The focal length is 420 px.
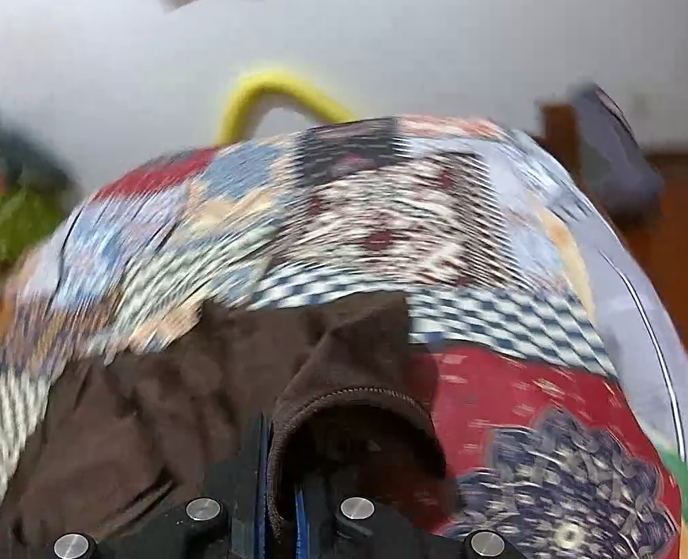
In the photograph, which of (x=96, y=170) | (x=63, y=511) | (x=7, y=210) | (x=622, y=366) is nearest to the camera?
(x=63, y=511)

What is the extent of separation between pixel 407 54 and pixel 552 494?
4.194ft

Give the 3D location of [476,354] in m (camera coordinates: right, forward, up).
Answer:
(0.071, 0.213, -0.038)

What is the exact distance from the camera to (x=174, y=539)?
60 millimetres

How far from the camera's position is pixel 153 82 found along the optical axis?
1.199 meters

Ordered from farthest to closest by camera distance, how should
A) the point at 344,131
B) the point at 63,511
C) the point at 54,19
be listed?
the point at 54,19 > the point at 344,131 > the point at 63,511

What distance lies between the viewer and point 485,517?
0.151 meters

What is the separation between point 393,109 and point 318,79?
25.2 centimetres

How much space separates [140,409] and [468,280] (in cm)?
26.7

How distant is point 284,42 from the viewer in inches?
44.71

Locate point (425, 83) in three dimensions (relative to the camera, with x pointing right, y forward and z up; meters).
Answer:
(0.276, 1.214, 0.618)

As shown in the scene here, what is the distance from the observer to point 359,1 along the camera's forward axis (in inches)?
41.19

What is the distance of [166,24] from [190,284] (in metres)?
1.137

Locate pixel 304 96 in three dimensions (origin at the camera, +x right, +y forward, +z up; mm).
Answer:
(-104, 1227, 575)

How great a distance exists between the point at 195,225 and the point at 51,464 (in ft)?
1.247

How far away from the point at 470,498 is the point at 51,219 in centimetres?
178.7

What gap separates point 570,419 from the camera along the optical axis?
16.8 cm

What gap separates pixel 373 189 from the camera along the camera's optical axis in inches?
18.65

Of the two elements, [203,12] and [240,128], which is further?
[240,128]

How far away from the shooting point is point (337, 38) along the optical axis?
112.7 centimetres

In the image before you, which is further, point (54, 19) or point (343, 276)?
point (54, 19)

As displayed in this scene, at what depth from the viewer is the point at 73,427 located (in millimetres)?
240
